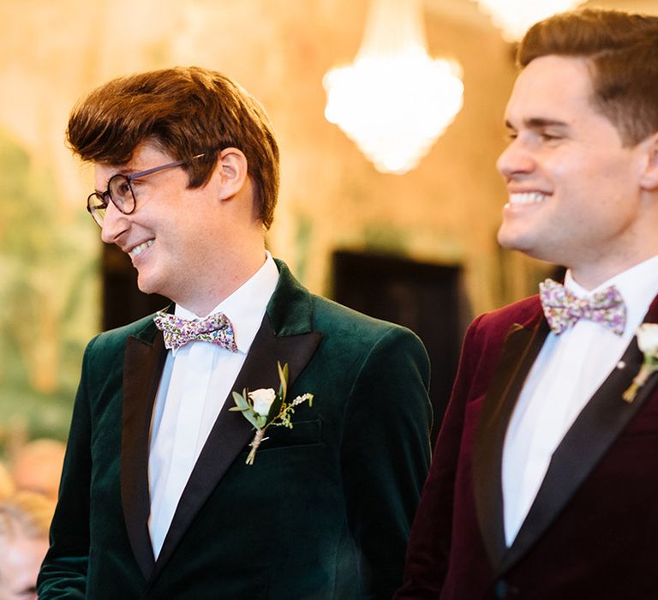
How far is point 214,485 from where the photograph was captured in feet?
8.40

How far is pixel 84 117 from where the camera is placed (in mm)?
2838

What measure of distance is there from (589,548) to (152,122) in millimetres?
1547

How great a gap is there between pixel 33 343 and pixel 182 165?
4.21 m

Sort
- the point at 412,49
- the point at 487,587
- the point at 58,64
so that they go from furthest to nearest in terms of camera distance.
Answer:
1. the point at 412,49
2. the point at 58,64
3. the point at 487,587

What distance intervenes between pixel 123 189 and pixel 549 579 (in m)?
1.48

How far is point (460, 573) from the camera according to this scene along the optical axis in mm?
2035

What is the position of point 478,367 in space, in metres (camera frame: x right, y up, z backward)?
(0.30, -0.13, -2.24)

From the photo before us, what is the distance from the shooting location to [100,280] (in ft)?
23.6

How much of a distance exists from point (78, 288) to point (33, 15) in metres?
1.70

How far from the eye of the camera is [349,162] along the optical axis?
31.2 feet

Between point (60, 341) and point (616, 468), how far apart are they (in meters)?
5.45

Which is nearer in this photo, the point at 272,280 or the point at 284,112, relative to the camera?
the point at 272,280

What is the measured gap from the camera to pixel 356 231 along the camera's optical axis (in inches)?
378

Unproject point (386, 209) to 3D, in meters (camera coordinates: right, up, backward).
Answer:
(0.51, 0.80, -9.94)

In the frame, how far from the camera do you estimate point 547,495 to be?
6.26 feet

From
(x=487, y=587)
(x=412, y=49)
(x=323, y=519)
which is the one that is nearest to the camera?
(x=487, y=587)

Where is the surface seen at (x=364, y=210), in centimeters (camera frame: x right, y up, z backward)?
(31, 77, -972)

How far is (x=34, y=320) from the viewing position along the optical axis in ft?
22.2

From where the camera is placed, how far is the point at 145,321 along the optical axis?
9.78 feet

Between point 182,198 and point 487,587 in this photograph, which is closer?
point 487,587

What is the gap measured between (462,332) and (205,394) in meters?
8.17

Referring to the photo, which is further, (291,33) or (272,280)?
(291,33)
